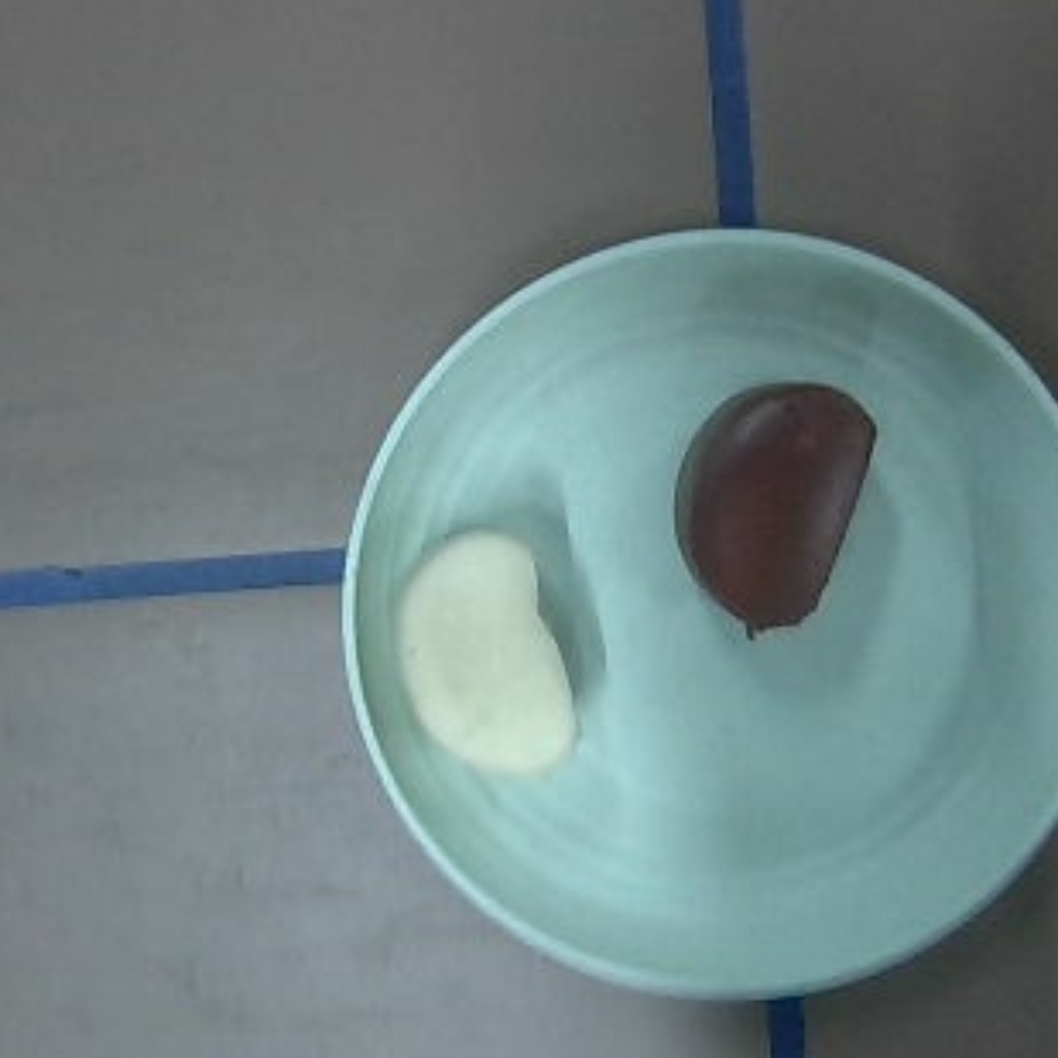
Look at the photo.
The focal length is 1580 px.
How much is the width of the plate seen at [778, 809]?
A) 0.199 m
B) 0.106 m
A
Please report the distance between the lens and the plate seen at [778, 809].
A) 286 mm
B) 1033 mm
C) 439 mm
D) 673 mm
C
